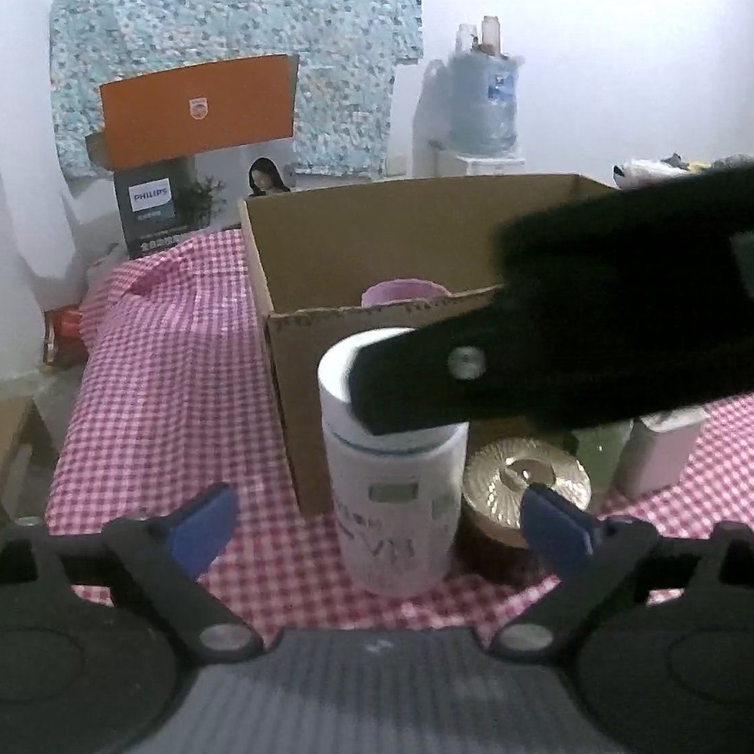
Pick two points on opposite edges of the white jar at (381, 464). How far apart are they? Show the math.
Actual size ≈ 4.6 cm
Edges: (329, 471), (464, 453)
Size in the image = √((464 - 329)² + (471 - 453)²) = 136 px
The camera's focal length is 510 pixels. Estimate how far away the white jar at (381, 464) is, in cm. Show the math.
Distance = focal length × actual size / size in the image = 510 × 4.6 / 136 = 17.2 cm
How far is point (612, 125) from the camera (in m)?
1.914
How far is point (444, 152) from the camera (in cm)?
177.7
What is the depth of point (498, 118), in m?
1.617
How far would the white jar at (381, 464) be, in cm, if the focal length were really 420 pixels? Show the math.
Distance = focal length × actual size / size in the image = 420 × 4.6 / 136 = 14.2 cm
